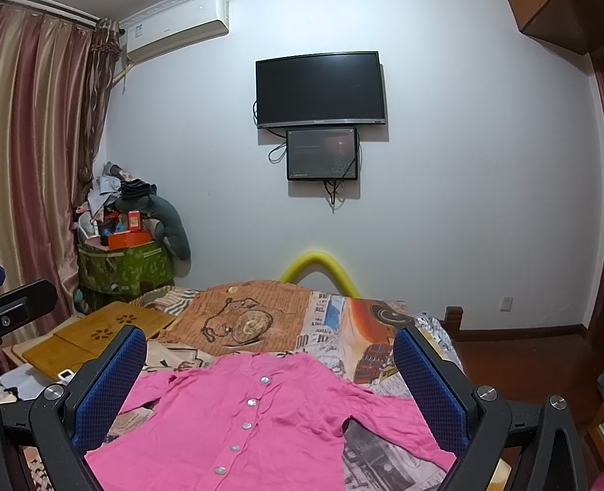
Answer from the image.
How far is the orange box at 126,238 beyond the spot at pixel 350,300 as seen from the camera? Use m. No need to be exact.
0.5 m

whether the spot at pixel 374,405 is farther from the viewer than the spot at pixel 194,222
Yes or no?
no

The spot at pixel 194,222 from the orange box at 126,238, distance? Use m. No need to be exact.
0.5 m

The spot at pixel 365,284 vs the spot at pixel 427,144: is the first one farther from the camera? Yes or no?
yes

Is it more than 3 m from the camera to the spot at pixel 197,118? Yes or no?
no

